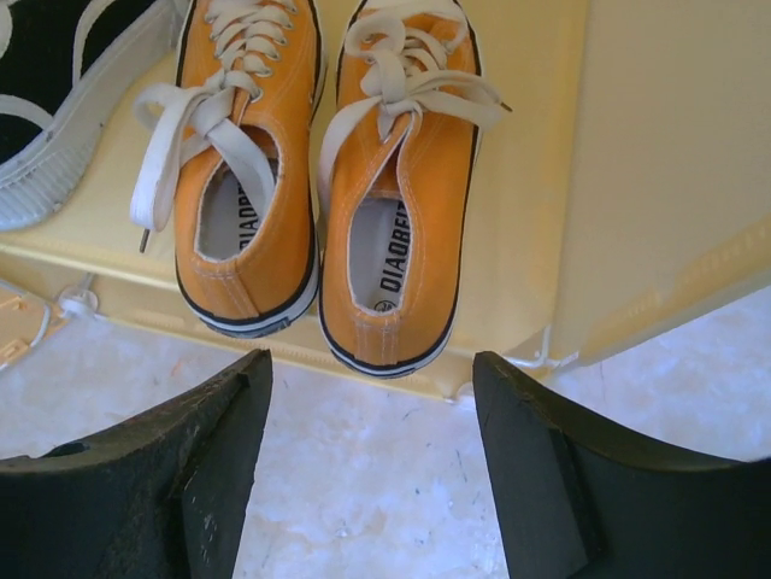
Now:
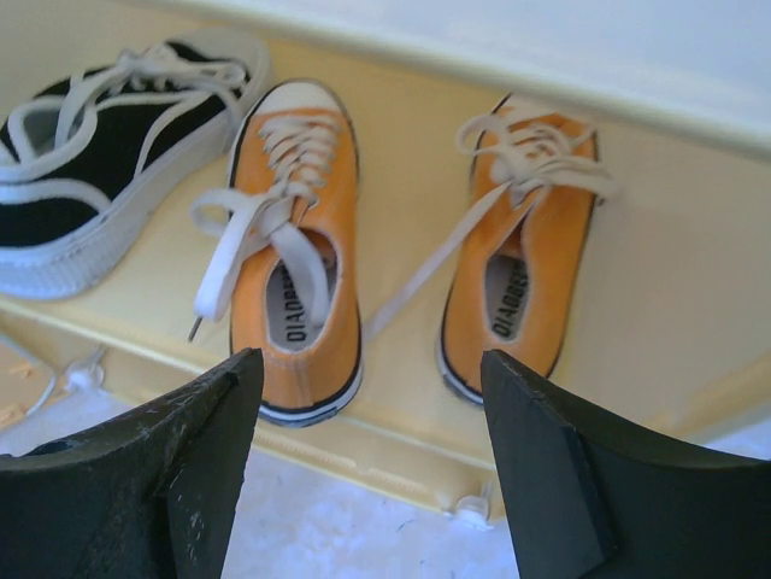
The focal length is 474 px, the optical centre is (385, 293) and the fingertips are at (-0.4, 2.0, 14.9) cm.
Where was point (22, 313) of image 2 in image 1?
out of view
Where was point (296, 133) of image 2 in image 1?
[245, 14]
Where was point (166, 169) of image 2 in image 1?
[109, 72]
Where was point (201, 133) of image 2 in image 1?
[142, 24]
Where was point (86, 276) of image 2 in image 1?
[45, 201]
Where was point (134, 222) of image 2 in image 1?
[85, 137]
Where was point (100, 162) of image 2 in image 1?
[28, 69]
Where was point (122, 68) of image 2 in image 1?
out of view
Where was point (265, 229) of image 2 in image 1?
[201, 128]
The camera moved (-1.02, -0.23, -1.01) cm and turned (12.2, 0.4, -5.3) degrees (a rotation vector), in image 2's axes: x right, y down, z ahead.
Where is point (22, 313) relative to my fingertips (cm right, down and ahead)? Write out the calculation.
Match in image 1: out of view, so can't triangulate
Estimated depth ≈ 25.3 cm
Right of the camera ≈ -19.7 cm
Down from the camera ≈ 1.1 cm
From the fingertips = (right, down, depth) - fingertips = (-19.7, 1.1, 25.3) - (-0.4, 2.0, 14.9) = (-19.3, -0.9, 10.4) cm
Would closing now pinch that exact spot? no
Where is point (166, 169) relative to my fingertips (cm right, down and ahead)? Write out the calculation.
Match in image 1: (109, 72)
Lens distortion: small
With the camera's turn undone = (109, 72) rotated by (-12.2, -0.4, 5.3) degrees = (141, 162)
Shift in x = 141 - 166 = -25 px
Pixels from centre = 141 - 385 = -244 px
Depth = (focal length × move right - pixels from centre × move ahead) / shift = (474 × (-1.02) - (-244) × (-1.01)) / (-25) = (-483.48 - 246.44) / (-25) = -729.92 / (-25) = 29.2 cm
Right of the camera = (x - centre x) × depth / focal length = (166 - 385) × 29.2 / 474 = -13.5 cm
Down from the camera = (y - centre y) × depth / focal length = (169 - 293) × 29.2 / 474 = -7.6 cm
From the fingertips = (right, down, depth) - fingertips = (-13.5, -7.6, 29.2) - (-0.4, 2.0, 14.9) = (-13.1, -9.6, 14.3) cm
Would closing now pinch that exact spot? no
